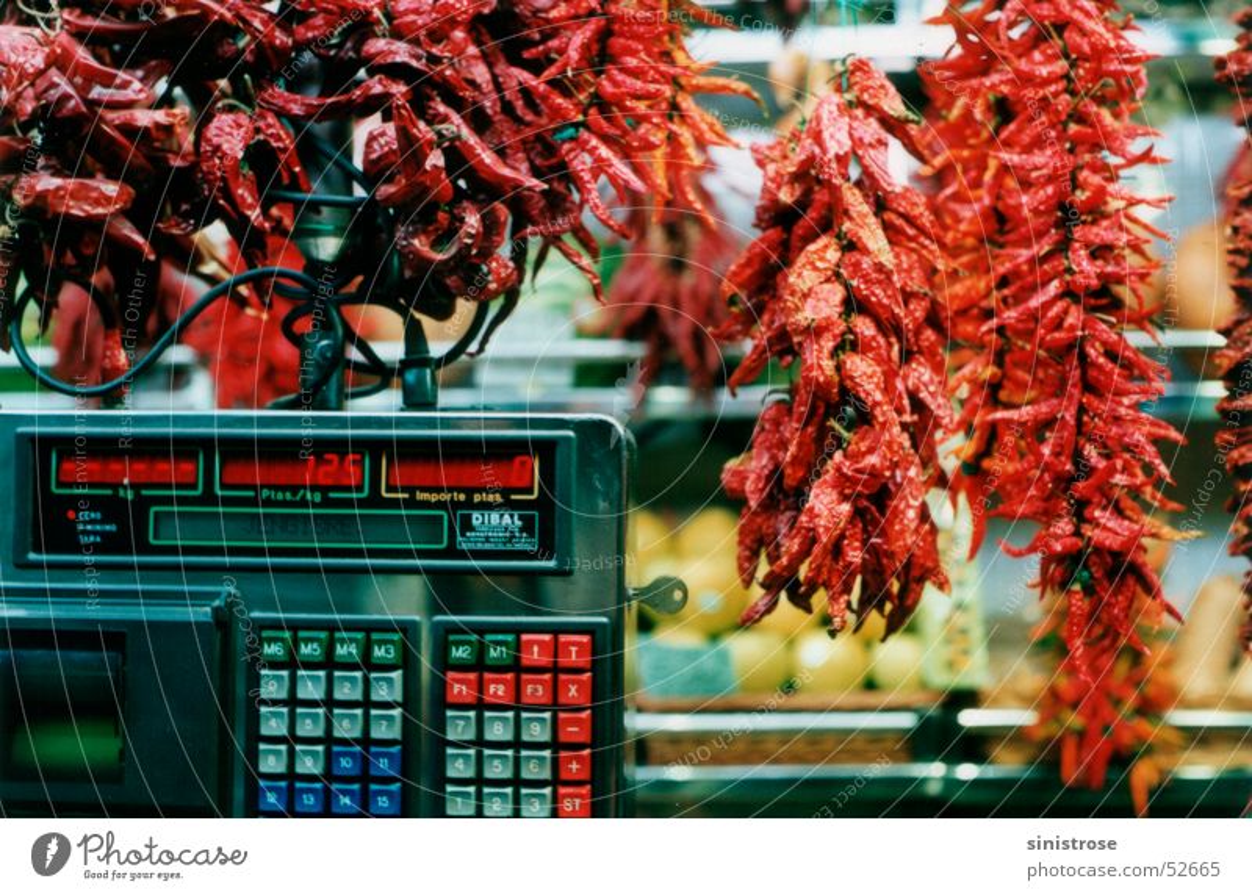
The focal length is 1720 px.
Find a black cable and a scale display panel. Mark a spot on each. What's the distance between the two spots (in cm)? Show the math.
Black cable: at (157, 346), depth: about 93.3 cm
Scale display panel: at (291, 499), depth: about 88.5 cm
Gap across the image: about 11.6 cm
Depth gap = 93.3 - 88.5 = 4.8 cm
Distance = sqrt(gap across the image^2 + depth gap^2) = sqrt(11.6^2 + 4.8^2) = 12.6 cm
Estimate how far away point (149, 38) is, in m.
0.909
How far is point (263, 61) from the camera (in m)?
0.916
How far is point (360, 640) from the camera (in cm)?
87.9
